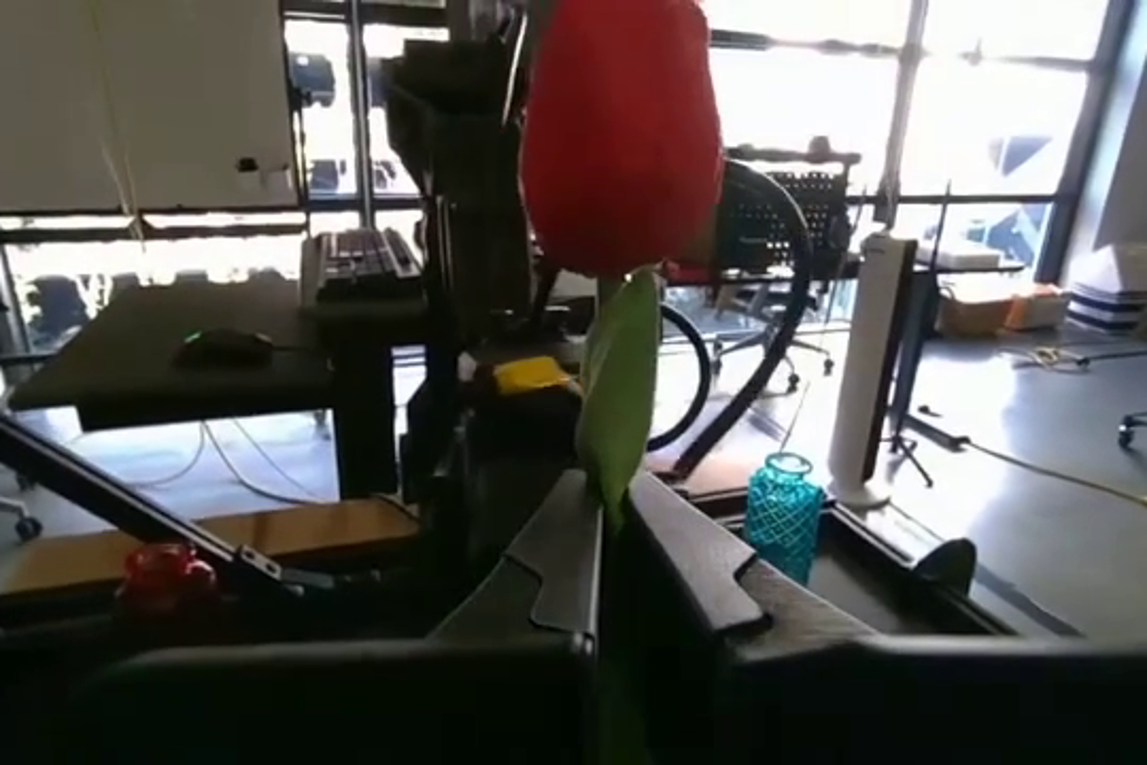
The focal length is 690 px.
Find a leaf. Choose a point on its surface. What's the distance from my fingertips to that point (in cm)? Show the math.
Where the fingertips would meet: pixel (624, 498), depth ≈ 10.9 cm
Leaf: pixel (625, 332), depth ≈ 10.0 cm
Ahead = object depth − fingertip depth = 10.0 − 10.9 = -0.9 cm
Right of the fingertips ≈ -0.1 cm
Down from the fingertips ≈ -2.6 cm
Distance = √(ahead² + right² + down²) = √((-0.9)² + (-0.1)² + (-2.6)²) = 2.8 cm
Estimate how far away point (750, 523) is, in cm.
52.6
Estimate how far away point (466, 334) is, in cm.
32.6
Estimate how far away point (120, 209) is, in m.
2.529
